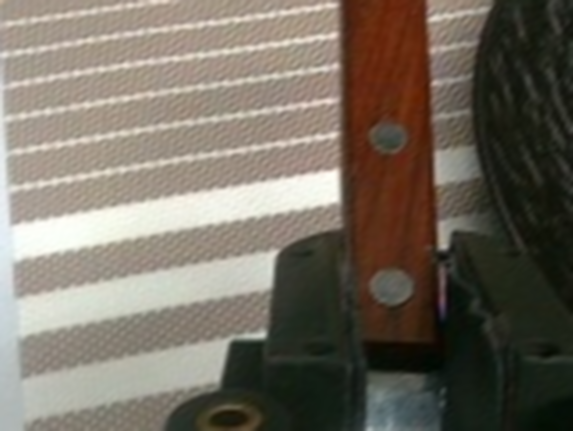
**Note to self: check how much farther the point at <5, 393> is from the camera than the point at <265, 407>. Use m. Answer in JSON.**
{"result_m": 0.116}

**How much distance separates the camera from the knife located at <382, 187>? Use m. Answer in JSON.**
{"result_m": 0.098}

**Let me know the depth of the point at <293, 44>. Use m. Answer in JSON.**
{"result_m": 0.249}

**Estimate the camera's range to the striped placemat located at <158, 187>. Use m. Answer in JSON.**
{"result_m": 0.222}

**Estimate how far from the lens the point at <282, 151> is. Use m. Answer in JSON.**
{"result_m": 0.227}

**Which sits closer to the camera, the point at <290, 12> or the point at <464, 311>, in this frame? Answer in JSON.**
{"result": "point at <464, 311>"}

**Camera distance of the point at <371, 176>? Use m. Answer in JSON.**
{"result_m": 0.099}

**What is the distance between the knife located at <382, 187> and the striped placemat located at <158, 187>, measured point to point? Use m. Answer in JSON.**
{"result_m": 0.132}

